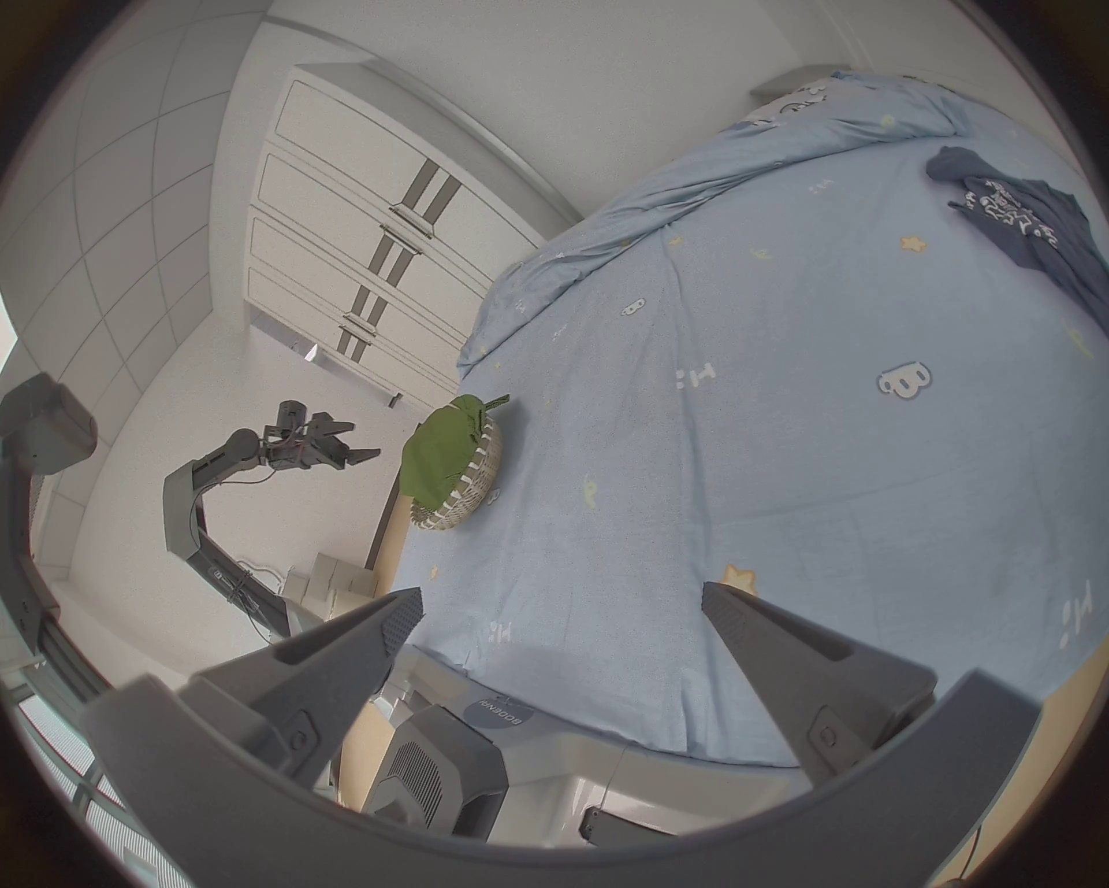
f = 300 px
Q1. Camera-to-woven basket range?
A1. about 20.3 in

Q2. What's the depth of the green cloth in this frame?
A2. about 24.6 in

